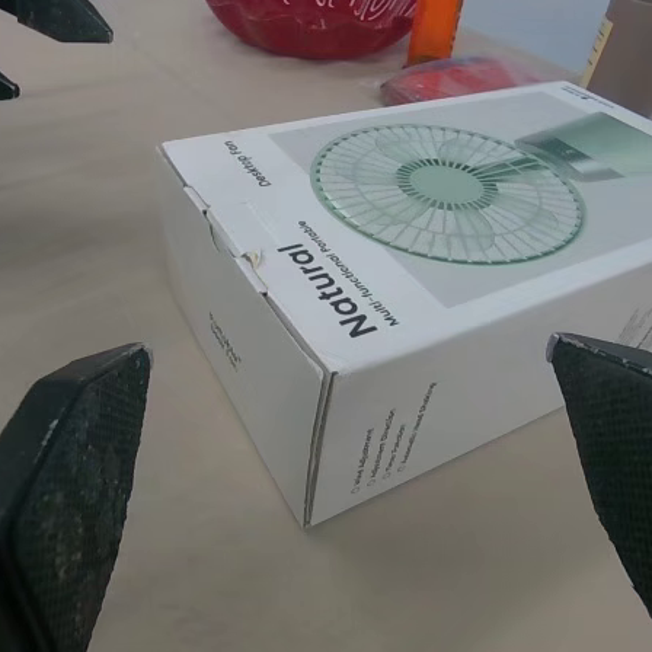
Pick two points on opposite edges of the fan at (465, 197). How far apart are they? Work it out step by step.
Physical size ≈ 10.6 cm
Endpoints: (311, 169), (583, 220)
Size in pixels = √((583 - 311)² + (220 - 169)²) = 277 px
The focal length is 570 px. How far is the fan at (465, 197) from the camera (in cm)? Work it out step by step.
Distance = focal length · physical size / size in pixels = 570 · 10.6 / 277 = 21.8 cm
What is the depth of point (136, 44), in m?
0.55
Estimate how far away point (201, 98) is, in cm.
47.1
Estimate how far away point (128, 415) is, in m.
0.09
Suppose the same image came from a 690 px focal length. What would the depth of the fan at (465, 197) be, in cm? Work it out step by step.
Distance = focal length · physical size / size in pixels = 690 · 10.6 / 277 = 26.4 cm
